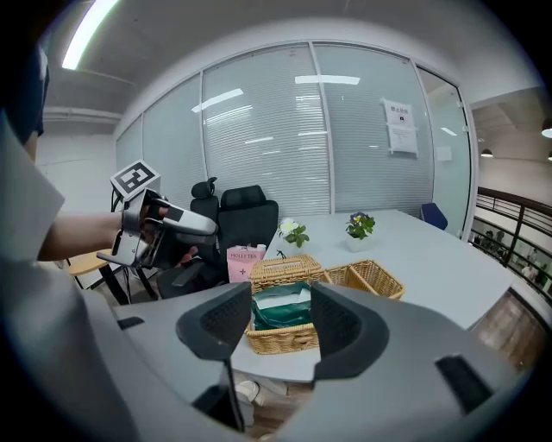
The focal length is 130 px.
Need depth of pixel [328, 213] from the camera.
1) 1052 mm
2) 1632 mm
1
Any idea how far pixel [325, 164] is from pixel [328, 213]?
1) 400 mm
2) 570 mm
1
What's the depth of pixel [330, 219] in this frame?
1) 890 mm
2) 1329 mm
1
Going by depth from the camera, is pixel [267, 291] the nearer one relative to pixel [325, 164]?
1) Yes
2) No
1
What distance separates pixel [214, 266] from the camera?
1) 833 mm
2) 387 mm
1
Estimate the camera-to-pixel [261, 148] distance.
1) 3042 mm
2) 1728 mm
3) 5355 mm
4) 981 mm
4
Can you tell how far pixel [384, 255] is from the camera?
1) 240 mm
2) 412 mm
2
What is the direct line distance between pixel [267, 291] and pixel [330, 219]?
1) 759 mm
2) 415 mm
1
